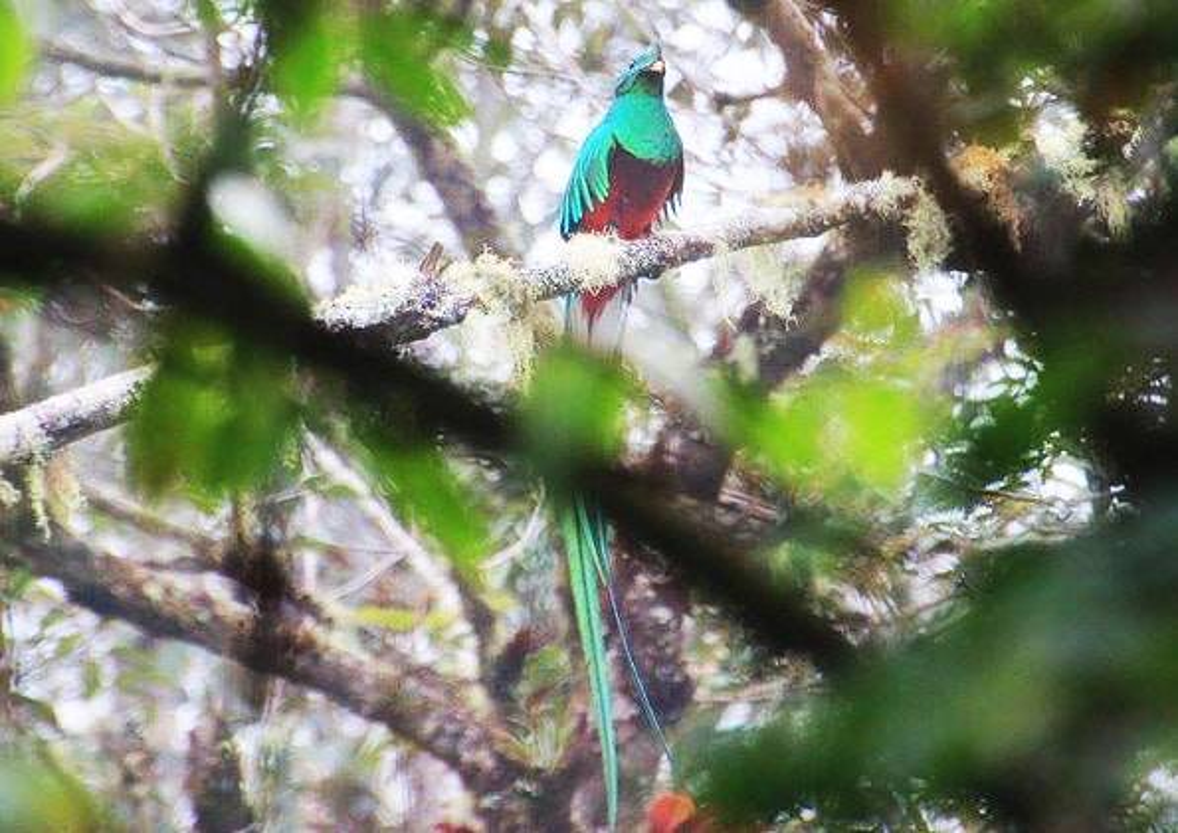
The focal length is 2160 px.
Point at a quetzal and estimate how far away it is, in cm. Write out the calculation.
Pixel: (614, 206)
Edge pixels: (614, 824), (644, 52)
Apparent size = √((644 - 614)² + (824 - 52)²) = 773 px
Actual size ≈ 92.0 cm
Distance from the camera = focal length × actual size / apparent size = 2160 × 92.0 / 773 = 257.1 cm
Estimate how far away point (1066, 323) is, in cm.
118.4
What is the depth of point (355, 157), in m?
2.563
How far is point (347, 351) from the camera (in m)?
1.122
